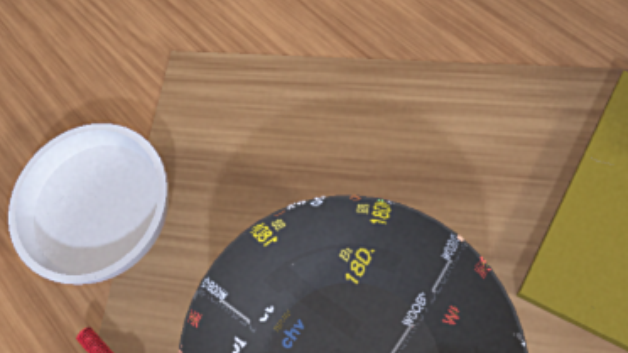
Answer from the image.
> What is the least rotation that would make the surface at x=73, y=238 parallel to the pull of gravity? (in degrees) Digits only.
90
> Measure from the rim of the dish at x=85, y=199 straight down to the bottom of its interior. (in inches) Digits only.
0.5
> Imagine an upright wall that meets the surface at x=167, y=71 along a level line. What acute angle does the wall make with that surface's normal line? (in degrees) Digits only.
5
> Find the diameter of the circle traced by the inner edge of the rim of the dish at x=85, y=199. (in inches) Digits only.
3.4
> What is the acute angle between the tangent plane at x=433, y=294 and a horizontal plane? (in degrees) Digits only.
47
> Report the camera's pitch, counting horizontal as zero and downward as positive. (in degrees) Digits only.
67
